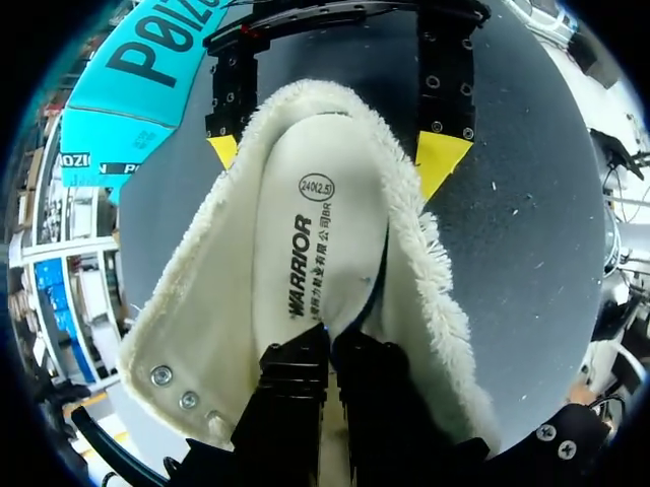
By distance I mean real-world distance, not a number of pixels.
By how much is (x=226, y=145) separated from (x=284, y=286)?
0.075 m

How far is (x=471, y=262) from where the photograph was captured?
9.2 cm

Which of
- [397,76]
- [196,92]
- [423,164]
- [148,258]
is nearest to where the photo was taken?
[423,164]

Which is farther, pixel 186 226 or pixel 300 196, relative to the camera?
pixel 186 226

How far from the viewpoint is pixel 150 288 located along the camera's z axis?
217 mm

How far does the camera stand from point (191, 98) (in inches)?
6.33

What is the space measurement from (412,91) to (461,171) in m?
0.055

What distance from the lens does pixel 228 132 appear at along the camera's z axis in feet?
0.270

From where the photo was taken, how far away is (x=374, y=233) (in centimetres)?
8.5

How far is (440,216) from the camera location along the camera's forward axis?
96 mm

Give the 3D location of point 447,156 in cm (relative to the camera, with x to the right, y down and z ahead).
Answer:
(4.2, -3.4, 6.4)

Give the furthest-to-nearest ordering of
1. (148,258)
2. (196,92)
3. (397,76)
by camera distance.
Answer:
1. (148,258)
2. (196,92)
3. (397,76)

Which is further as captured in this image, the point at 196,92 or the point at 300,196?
the point at 196,92

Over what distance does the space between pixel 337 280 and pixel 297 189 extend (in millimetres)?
43

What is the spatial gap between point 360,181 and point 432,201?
41 millimetres

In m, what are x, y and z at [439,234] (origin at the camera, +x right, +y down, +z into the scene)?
(0.054, -0.007, 0.097)

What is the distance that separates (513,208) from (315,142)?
0.105 meters

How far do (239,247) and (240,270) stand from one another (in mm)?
10

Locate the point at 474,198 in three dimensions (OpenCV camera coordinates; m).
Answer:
(0.072, -0.026, 0.089)

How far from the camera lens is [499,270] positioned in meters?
0.087

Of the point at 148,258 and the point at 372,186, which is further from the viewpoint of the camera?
the point at 148,258

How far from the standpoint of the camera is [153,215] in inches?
7.70

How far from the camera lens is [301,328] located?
9.6 centimetres
